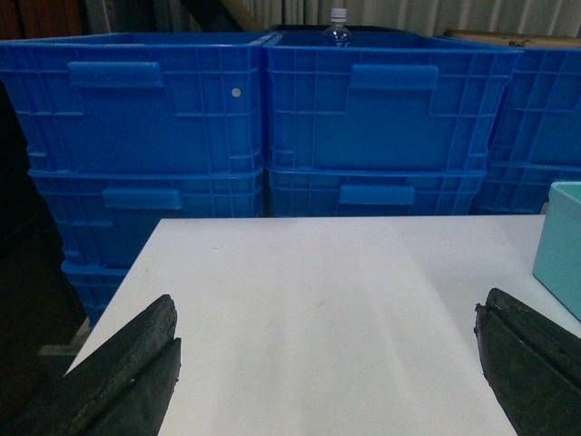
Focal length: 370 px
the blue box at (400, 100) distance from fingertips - 42.7cm
